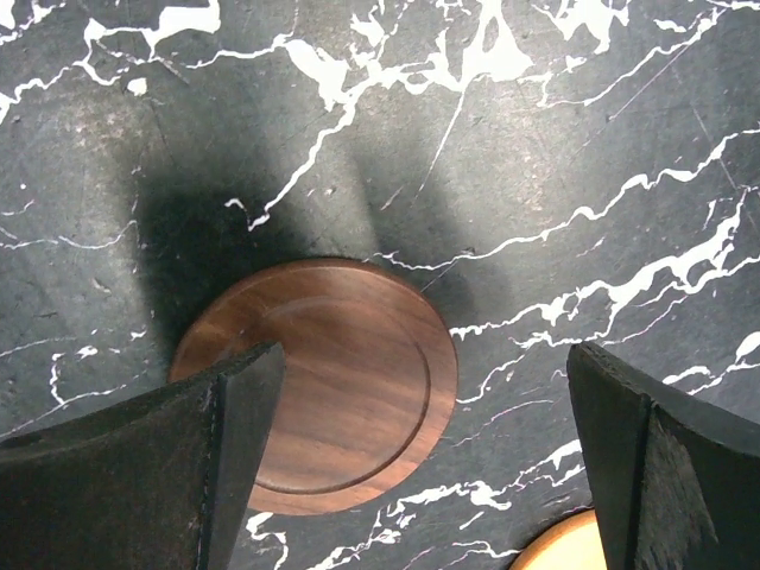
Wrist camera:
If this image were displayed mirrored, would the part of the smooth orange-brown coaster near [568, 545] show up on the left or right half?
left
Going by the picture, should the smooth orange-brown coaster near [568, 545] be shifted left or right to make it more off-centre?
right
